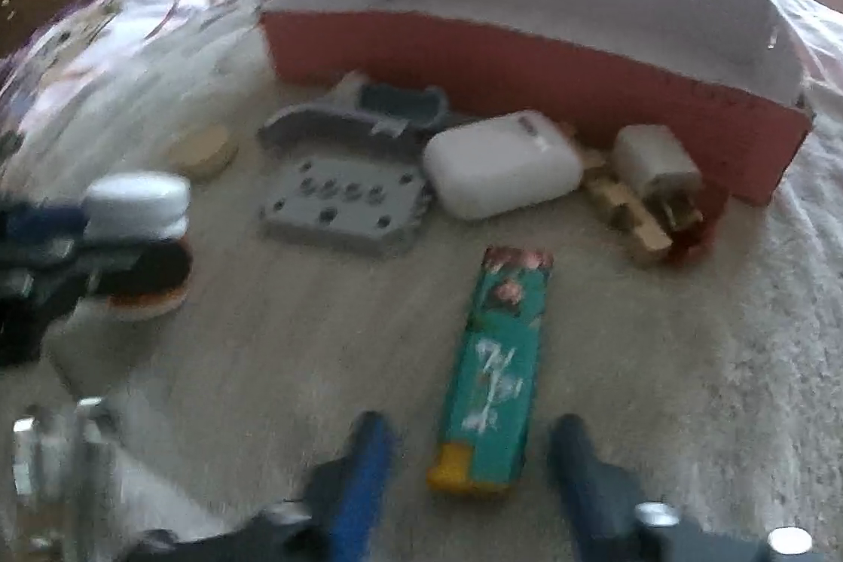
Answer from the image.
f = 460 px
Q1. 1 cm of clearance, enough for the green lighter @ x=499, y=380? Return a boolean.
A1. false

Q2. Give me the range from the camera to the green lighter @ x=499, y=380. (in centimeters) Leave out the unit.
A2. 12

